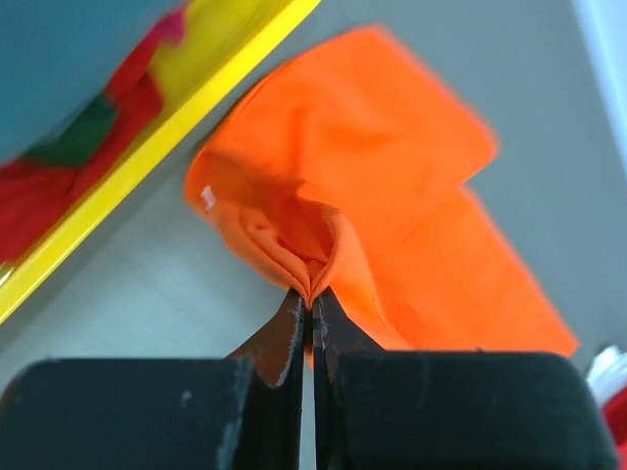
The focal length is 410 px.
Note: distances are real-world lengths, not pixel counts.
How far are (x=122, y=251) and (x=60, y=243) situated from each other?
72mm

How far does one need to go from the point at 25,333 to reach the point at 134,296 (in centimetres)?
6.4

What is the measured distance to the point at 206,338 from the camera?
0.999 ft

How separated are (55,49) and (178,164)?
11.2 cm

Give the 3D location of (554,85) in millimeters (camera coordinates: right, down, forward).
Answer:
(290, -181, 482)

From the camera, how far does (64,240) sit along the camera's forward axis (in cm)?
19.9

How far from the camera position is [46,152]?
0.207 meters

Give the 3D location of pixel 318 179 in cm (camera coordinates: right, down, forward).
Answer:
(0.4, -4.4, 32.4)

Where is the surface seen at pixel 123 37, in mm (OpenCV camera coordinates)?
(-91, -94, 195)

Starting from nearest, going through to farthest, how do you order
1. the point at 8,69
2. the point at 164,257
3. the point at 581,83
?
the point at 8,69, the point at 164,257, the point at 581,83

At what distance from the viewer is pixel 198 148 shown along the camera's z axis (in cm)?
28.6

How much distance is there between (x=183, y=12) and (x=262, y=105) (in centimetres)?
7.8

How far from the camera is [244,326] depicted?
31.9 centimetres

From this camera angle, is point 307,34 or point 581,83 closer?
point 307,34

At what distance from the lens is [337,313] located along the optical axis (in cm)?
11.2

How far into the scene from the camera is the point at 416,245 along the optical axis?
0.388m

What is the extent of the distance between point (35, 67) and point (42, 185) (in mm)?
71

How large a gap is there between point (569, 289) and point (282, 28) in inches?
21.01

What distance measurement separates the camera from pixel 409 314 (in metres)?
0.386

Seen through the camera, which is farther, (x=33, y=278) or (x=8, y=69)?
(x=33, y=278)

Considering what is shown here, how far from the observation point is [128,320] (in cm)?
27.6

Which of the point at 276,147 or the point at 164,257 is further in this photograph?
the point at 276,147

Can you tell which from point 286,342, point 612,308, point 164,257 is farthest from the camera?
point 612,308
